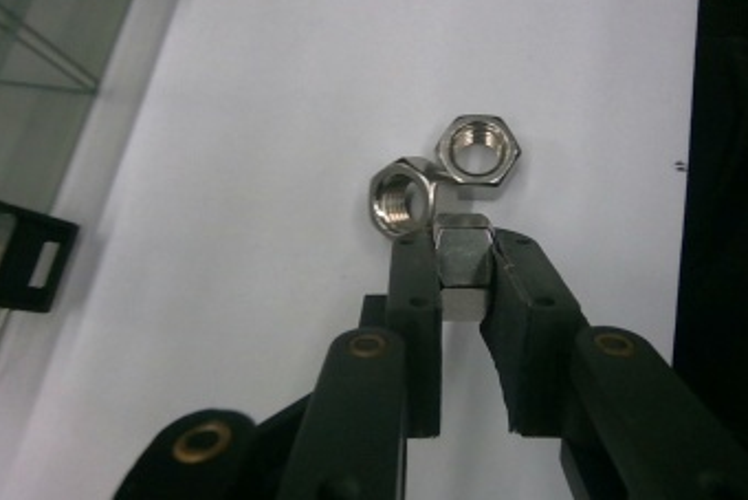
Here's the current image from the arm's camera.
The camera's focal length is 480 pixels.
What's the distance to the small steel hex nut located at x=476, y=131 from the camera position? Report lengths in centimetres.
I'd estimate 13.0 cm.

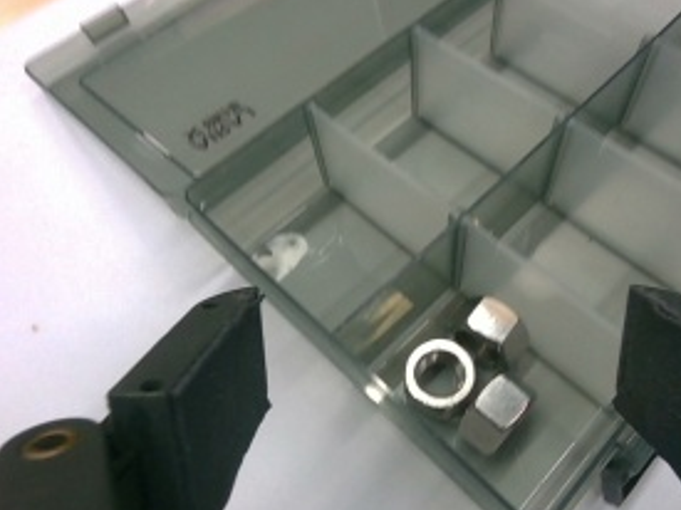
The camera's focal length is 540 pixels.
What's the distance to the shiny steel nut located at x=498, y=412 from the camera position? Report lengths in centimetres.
I'd estimate 14.1 cm.

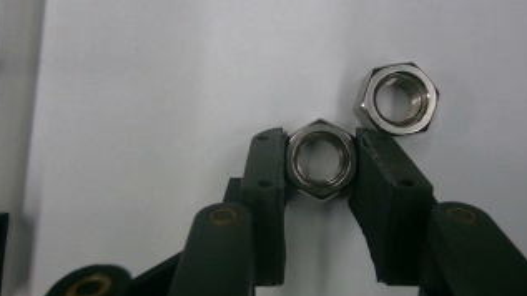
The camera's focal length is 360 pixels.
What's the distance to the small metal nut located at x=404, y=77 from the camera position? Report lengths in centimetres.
I'd estimate 10.5 cm.

